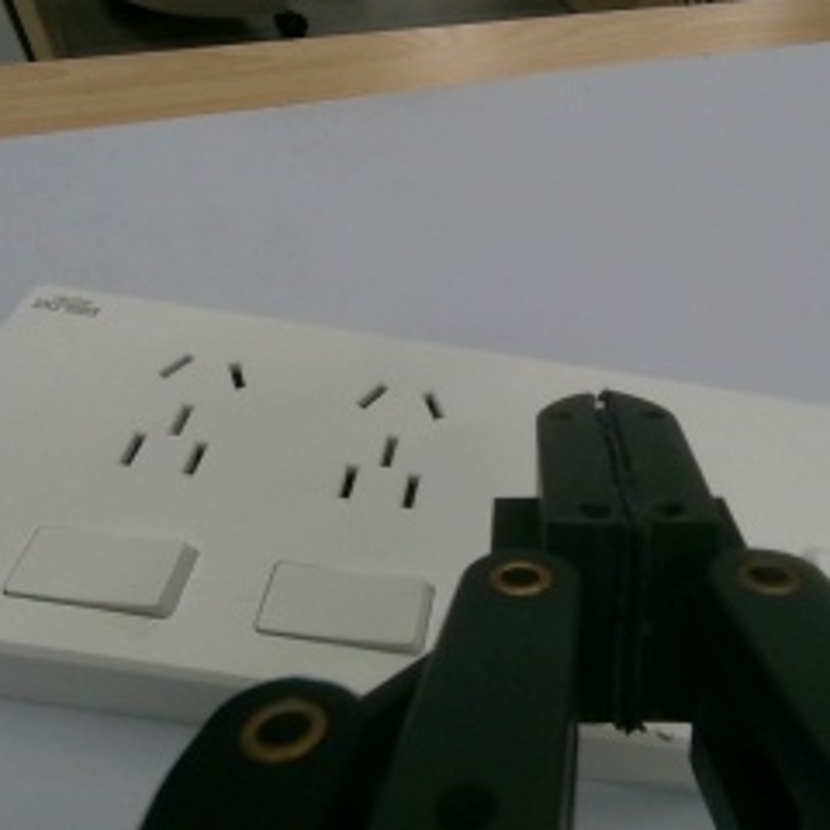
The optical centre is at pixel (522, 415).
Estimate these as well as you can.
Input: Measured from the camera, what are the coordinates of the white rocker switch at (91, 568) along x right, y down, z forward? Please use centimeters.
Output: (-7.7, 2.7, 13.3)
Input: how far is the power strip from the camera along each axis (x right, y down, z forward)? give three numbers in centimeters.
Output: (-6.6, 2.0, 14.2)
